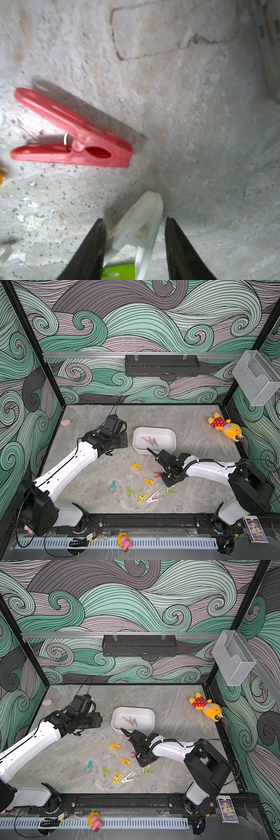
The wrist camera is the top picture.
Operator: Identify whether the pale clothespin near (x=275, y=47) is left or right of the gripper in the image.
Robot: Right
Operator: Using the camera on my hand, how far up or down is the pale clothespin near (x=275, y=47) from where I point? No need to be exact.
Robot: 9 cm up
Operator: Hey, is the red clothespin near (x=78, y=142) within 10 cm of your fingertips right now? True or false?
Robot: True
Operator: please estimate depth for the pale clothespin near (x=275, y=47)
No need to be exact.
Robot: 7 cm
